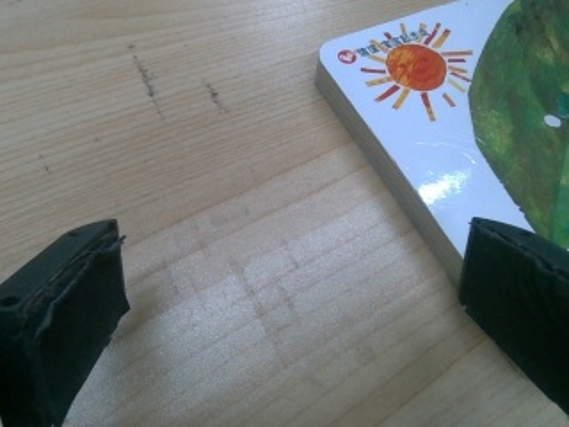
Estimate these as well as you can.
Prompt: Depth of the green leaf board book @ (493, 125) from the viewer? Round it.
Response: 0.14 meters

Prompt: When you look at this photo, can you tell me which of the two, the spot at pixel (514, 41) or the spot at pixel (88, 276), is positioned farther away from the camera that took it?
Response: The spot at pixel (514, 41)

Prompt: Which of the spot at pixel (111, 365) or the spot at pixel (413, 228) is the shorter distance from the camera?
Response: The spot at pixel (111, 365)

Prompt: depth from camera for the spot at pixel (194, 210)
Round it.
Response: 0.12 meters

Prompt: Estimate the camera's range to the spot at pixel (296, 148). Round it.
Response: 0.14 meters

Prompt: Estimate the camera's range to the spot at pixel (383, 184). Round it.
Response: 0.13 meters

